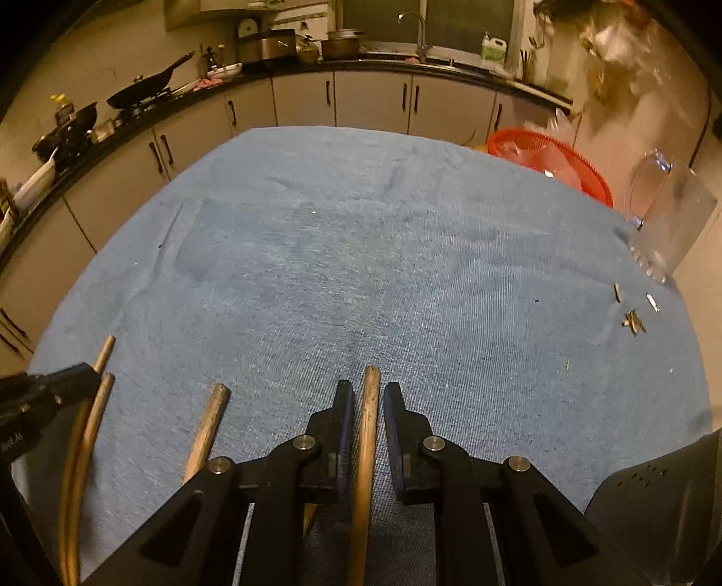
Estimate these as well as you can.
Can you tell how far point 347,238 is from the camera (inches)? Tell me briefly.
It's 7.4in away.
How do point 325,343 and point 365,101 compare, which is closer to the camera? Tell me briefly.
Closer: point 325,343
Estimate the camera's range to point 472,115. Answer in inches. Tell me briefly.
Looks like 35.4in.
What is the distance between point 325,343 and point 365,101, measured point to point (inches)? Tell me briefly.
roughly 52.6in
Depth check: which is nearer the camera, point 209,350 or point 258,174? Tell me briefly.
That's point 209,350.
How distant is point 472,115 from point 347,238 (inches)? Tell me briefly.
About 47.0in apart.
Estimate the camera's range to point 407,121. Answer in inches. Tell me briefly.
Looks like 40.7in.
